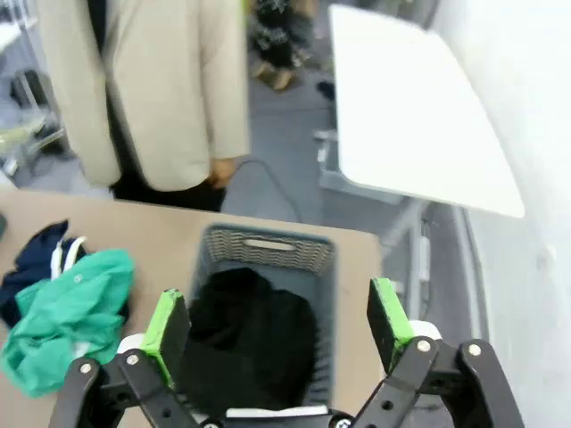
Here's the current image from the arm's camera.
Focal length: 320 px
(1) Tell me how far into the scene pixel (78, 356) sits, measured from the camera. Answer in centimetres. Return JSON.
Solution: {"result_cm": 39.1}
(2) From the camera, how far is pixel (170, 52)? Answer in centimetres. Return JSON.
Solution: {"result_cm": 55.7}
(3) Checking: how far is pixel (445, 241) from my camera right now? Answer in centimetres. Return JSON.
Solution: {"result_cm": 180.2}
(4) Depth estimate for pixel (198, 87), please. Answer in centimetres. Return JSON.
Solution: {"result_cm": 65.3}
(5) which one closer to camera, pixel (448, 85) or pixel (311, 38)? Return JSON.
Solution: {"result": "pixel (448, 85)"}
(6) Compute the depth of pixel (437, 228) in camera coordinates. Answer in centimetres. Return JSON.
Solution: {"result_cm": 184.3}
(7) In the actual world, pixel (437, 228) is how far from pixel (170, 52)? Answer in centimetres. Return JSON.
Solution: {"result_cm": 177.3}
